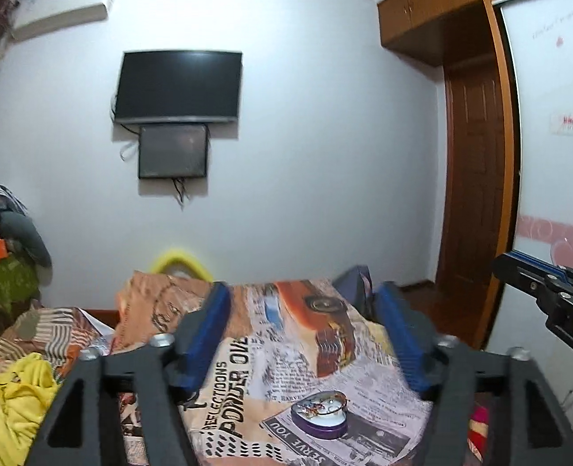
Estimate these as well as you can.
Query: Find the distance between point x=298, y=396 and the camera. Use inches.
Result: 18.4 in
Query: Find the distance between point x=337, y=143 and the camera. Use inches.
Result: 66.7 in
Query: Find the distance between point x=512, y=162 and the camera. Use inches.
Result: 34.7 in
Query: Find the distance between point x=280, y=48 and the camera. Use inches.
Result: 56.7 in
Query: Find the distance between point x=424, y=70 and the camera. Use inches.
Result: 71.4 in
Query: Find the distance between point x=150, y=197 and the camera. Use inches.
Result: 55.2 in
